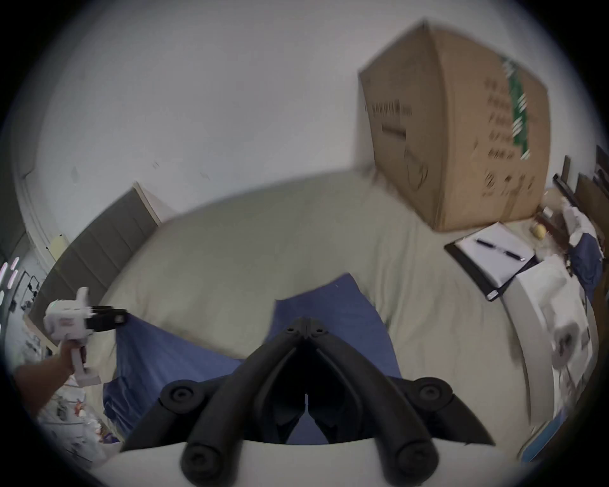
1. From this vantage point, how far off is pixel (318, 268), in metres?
Around 0.372 m.
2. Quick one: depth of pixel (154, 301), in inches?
Estimated at 16.0 in.
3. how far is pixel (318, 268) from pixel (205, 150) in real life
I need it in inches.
approx 35.7 in
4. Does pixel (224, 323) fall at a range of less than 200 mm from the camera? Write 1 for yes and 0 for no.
0
